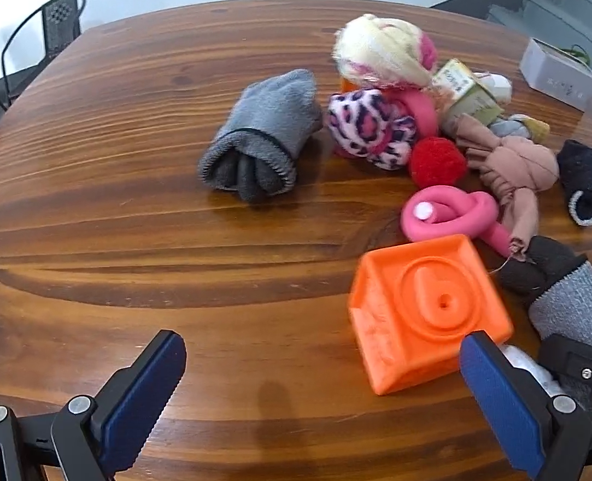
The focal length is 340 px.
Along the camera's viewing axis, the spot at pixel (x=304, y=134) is 22.2 centimetres out.
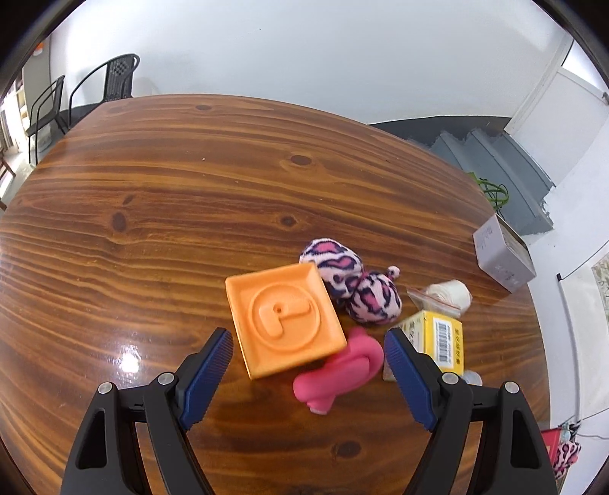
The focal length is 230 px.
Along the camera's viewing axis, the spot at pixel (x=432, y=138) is 140.9 centimetres out.
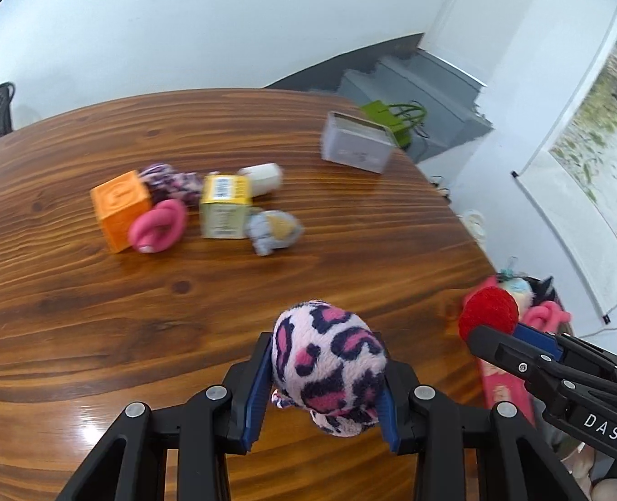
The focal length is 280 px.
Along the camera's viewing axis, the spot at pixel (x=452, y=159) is 126.0 centimetres out.
